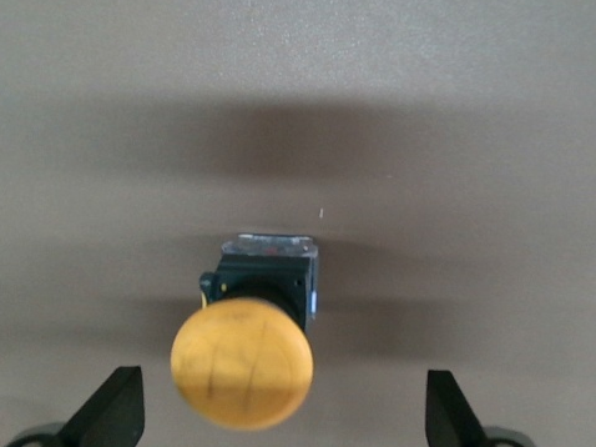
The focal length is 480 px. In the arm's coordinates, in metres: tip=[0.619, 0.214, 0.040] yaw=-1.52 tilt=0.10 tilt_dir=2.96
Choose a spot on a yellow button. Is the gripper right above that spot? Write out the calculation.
Yellow button: at (243, 365)
Going straight down, the gripper lands at: (296, 325)
Error right in the picture ≈ -0.009 m
Error up in the picture ≈ 0.027 m (measured in the arm's xy plane; from this camera angle, the point appears below the landing spot)
Picture right, in the arm's axes = (cos(yaw), sin(yaw)) = (cos(-1.52), sin(-1.52)) = (0.051, -0.999)
Picture up, in the arm's axes = (-sin(yaw), cos(yaw)) = (0.999, 0.051)
Move = error right · picture right + error up · picture up = -0.009 · (0.051, -0.999) + 0.027 · (0.999, 0.051) = (0.027, 0.010) m
New position = tip + move = (0.619, 0.214) + (0.027, 0.010) = (0.646, 0.224) m
Distance to move = √(0.027² + 0.010²) = 0.029 m
Lined up (within 0.02 m)? 0.029 ≥ 0.02, so no
